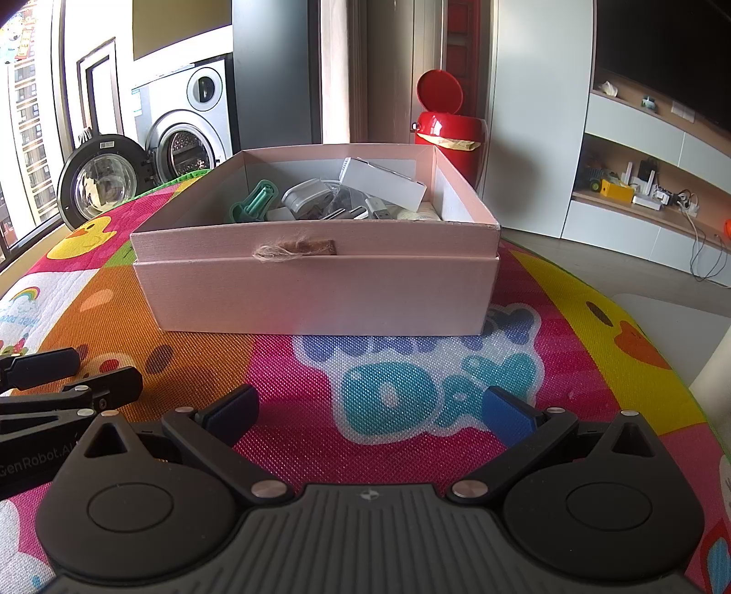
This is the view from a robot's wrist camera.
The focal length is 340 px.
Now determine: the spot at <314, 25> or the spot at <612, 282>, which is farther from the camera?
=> spot at <612, 282>
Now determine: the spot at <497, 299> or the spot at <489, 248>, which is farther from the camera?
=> spot at <497, 299>
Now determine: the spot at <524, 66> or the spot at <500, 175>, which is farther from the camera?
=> spot at <500, 175>
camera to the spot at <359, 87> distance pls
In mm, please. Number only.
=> 1039
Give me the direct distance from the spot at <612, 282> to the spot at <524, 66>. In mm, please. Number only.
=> 1016
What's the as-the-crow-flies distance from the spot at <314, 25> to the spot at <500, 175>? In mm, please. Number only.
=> 1025
